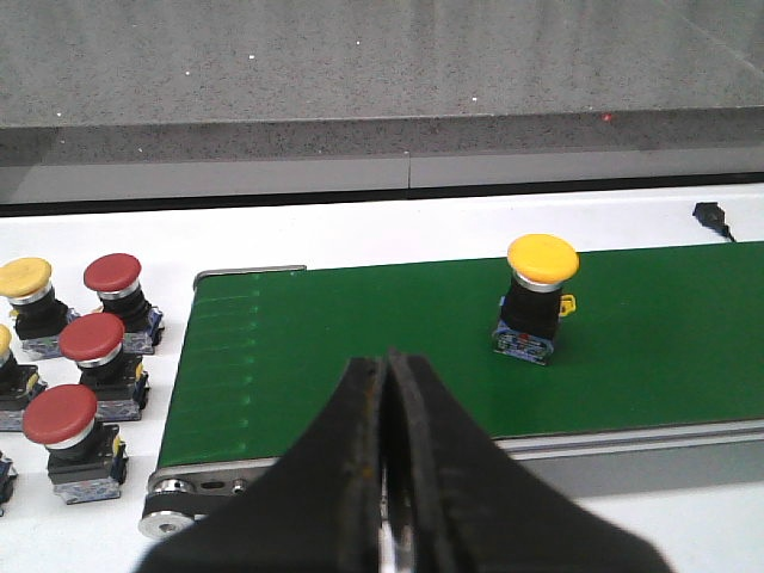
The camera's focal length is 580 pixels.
> Quick check: how far is the red button at (62, 411) from the yellow round-capped button at (544, 259)? Round it.
Around 11 inches, point to point.
> check: width of the yellow round-capped button at (544, 259) < 2 inches?
Yes
> Estimate the camera's range to the red button at (62, 411). Round it.
13 inches, roughly.
